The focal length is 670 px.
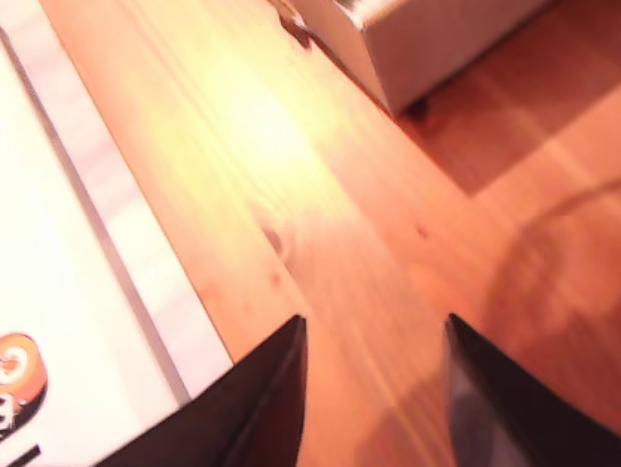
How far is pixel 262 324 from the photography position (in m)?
0.315

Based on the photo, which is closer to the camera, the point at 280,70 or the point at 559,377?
the point at 559,377

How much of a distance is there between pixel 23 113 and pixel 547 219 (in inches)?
12.12

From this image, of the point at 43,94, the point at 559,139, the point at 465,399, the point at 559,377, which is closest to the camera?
the point at 465,399

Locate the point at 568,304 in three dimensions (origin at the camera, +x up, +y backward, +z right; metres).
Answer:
(-0.029, -0.273, 0.107)

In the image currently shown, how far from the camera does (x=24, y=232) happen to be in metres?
0.372

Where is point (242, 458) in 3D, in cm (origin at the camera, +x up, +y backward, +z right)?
(-2.9, -9.0, -0.9)

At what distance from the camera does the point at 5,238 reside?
0.374 meters

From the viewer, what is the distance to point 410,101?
0.335 m

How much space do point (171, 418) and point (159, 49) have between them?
351 millimetres

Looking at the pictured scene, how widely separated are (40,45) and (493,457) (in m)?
0.435

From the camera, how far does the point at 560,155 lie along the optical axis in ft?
0.985

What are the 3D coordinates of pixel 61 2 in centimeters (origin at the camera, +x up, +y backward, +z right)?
(15.4, -45.7, -16.5)

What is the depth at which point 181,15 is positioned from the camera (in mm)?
416

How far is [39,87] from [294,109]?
176mm

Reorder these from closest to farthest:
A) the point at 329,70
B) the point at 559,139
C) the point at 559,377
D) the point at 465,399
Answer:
the point at 465,399 → the point at 559,377 → the point at 559,139 → the point at 329,70

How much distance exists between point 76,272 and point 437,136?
193 mm

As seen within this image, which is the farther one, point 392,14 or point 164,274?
point 164,274

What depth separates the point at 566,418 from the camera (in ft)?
0.295

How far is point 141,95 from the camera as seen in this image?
1.309 ft

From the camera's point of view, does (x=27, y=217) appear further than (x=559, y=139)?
Yes

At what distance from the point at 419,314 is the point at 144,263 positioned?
14.4cm

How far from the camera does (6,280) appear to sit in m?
0.362
